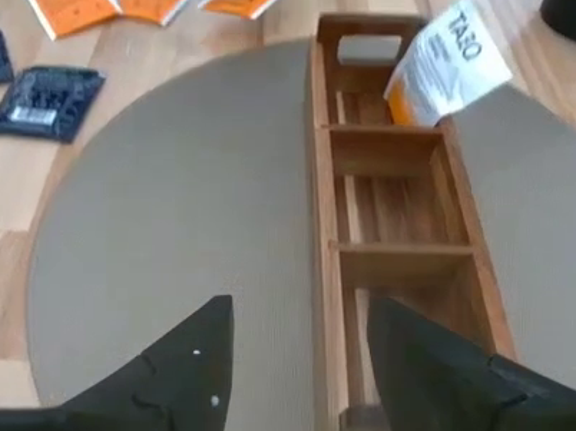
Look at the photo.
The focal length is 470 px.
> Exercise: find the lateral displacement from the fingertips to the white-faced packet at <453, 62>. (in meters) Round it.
right by 0.10
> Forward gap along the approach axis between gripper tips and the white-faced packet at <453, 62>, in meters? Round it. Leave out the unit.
0.18
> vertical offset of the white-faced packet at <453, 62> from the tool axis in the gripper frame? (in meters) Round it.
up by 0.06
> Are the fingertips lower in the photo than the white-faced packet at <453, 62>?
yes
